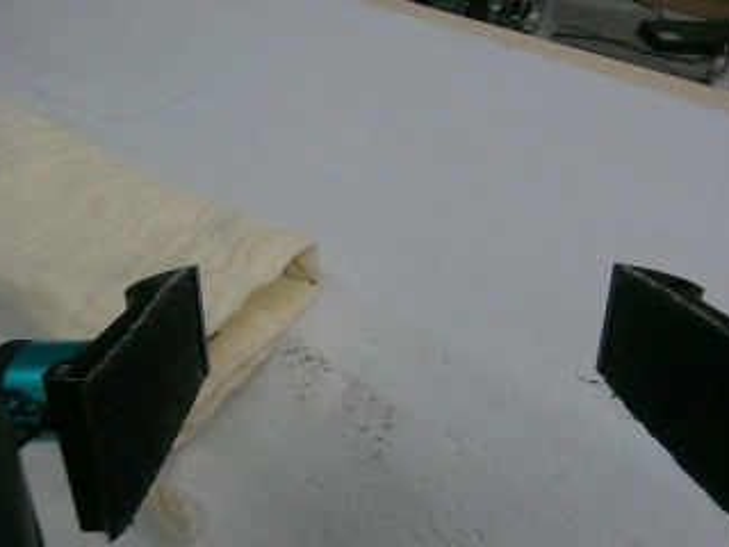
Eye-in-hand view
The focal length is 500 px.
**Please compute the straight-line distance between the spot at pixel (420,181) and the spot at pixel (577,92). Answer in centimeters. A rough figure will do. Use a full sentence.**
Measured point to point, the spot at pixel (420,181) and the spot at pixel (577,92) are 14 centimeters apart.

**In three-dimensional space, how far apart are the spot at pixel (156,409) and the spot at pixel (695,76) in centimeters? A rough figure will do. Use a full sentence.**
The straight-line distance between the spot at pixel (156,409) and the spot at pixel (695,76) is 209 centimeters.

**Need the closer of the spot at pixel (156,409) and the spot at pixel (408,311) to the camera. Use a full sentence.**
Of the spot at pixel (156,409) and the spot at pixel (408,311), nearest the camera position is the spot at pixel (156,409).

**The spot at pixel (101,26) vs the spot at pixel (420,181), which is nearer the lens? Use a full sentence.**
Checking the spot at pixel (101,26) against the spot at pixel (420,181), the one with less depth is the spot at pixel (420,181).

